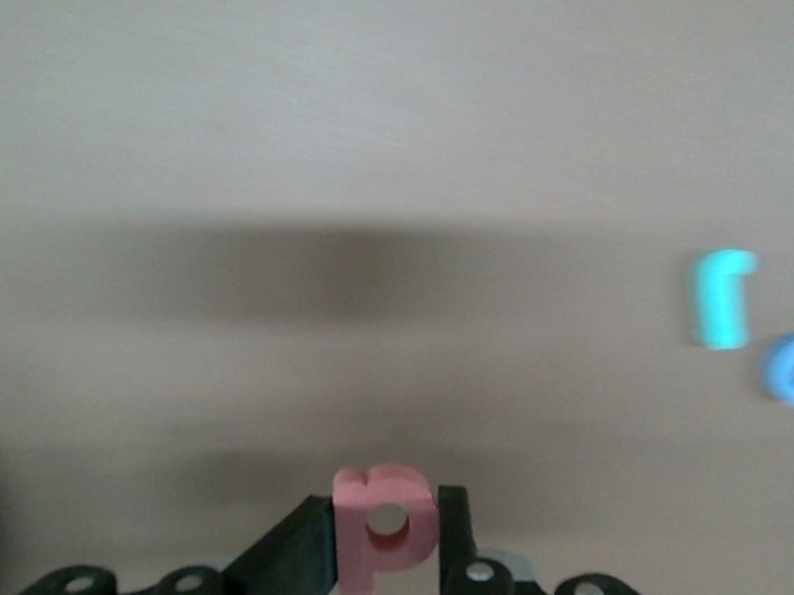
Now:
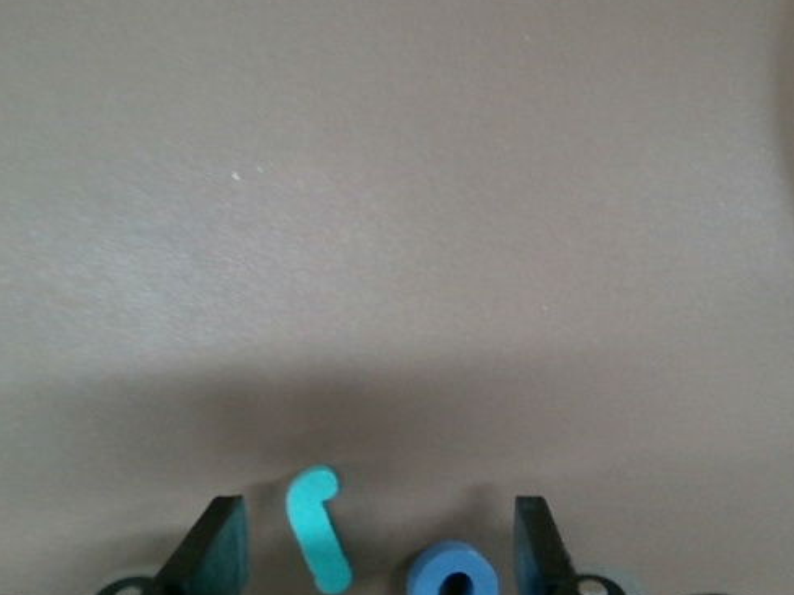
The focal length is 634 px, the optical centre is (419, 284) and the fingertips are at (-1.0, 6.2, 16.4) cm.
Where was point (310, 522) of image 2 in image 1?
[712, 289]
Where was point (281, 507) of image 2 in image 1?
[689, 274]
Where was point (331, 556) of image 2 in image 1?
[732, 320]
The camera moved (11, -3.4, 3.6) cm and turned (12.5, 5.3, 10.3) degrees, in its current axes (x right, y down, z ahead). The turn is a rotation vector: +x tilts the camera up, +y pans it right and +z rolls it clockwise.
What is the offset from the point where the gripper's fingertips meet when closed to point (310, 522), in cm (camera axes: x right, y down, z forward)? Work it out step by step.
In image 1: (712, 289)
Lens distortion: small
Corrected for the turn = (712, 289) rotated by (-12.5, -5.3, -10.3) degrees = (656, 379)
Shift in x = 656 - 310 = 346 px
Pixels from centre = 656 - 419 = 237 px
Depth = (focal length × move right - pixels from centre × move ahead) / shift = (634 × 11 - 237 × 3.6) / 346 = (6974 - 853.2) / 346 = 6120.8 / 346 = 17.7 cm
Right of the camera = (x - centre x) × depth / focal length = (310 - 419) × 17.7 / 634 = -3.0 cm
Down from the camera = (y - centre y) × depth / focal length = (522 - 284) × 17.7 / 634 = 6.6 cm
From the fingertips = (right, down, depth) - fingertips = (-3.0, 6.6, 17.7) - (-1.0, 6.2, 16.4) = (-2.0, 0.4, 1.3) cm
Between the fingers? maybe
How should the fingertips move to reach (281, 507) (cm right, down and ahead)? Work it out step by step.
In image 1: (689, 274)
Lens distortion: small
Corrected for the turn = (689, 274) rotated by (-12.5, -5.3, -10.3) degrees = (631, 369)
Shift in x = 631 - 281 = 350 px
Pixels from centre = 631 - 419 = 212 px
Depth = (focal length × move right - pixels from centre × move ahead) / shift = (634 × 11 - 212 × 3.6) / 350 = (6974 - 763.2) / 350 = 6210.8 / 350 = 17.7 cm
Right of the camera = (x - centre x) × depth / focal length = (281 - 419) × 17.7 / 634 = -3.9 cm
Down from the camera = (y - centre y) × depth / focal length = (507 - 284) × 17.7 / 634 = 6.2 cm
From the fingertips = (right, down, depth) - fingertips = (-3.9, 6.2, 17.7) - (-1.0, 6.2, 16.4) = (-2.9, 0.0, 1.3) cm
Between the fingers? maybe
